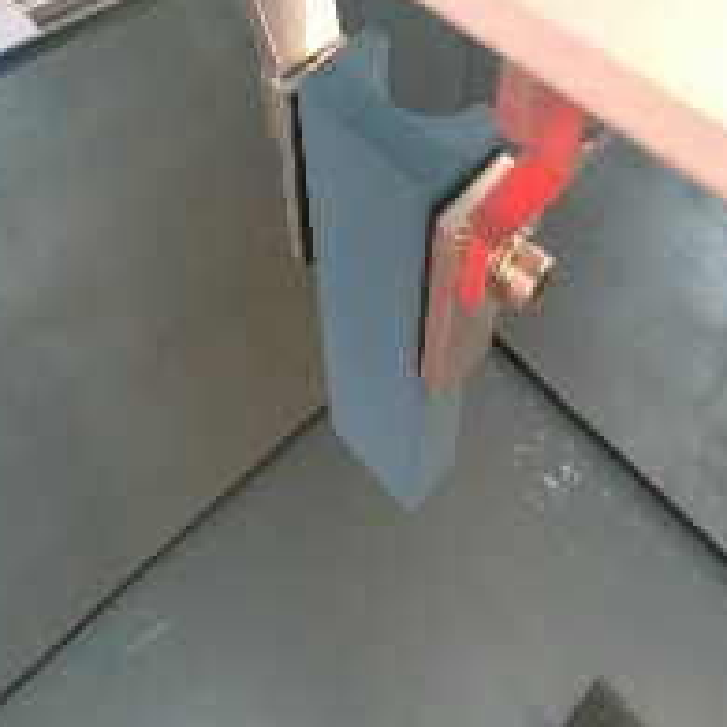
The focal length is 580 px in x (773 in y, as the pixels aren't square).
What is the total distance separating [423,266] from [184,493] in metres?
0.27

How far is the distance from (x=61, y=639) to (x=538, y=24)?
33.5 centimetres

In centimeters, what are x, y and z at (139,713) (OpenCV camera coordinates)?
(-12.0, 14.1, 30.0)

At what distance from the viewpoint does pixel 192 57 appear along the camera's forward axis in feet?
1.13

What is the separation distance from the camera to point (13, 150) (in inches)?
11.72

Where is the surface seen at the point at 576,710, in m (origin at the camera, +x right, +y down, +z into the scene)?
(0.108, 0.132, 0.288)

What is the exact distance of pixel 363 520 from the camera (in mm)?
363

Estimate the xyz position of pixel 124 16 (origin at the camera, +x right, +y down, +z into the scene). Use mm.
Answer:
(-133, -144, 327)

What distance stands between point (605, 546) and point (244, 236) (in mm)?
268

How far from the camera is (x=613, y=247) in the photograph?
1.295ft

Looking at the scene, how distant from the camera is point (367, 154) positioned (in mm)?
116

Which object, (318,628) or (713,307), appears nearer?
(318,628)

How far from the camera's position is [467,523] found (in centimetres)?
36.4

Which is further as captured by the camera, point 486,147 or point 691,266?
point 691,266

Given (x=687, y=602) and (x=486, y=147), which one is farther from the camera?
(x=687, y=602)

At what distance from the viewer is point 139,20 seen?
0.33 meters

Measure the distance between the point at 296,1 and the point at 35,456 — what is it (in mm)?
257

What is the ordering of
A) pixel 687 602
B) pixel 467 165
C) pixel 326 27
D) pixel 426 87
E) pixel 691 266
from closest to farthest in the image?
pixel 467 165, pixel 326 27, pixel 687 602, pixel 691 266, pixel 426 87

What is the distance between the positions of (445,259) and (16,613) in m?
0.30

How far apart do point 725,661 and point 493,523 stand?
14.1cm

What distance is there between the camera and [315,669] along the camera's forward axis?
0.32 metres

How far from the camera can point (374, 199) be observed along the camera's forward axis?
121 mm

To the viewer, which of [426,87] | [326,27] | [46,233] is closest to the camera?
[326,27]
